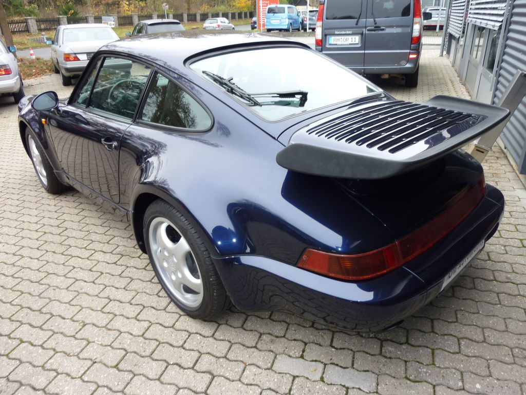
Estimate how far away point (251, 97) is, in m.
1.82
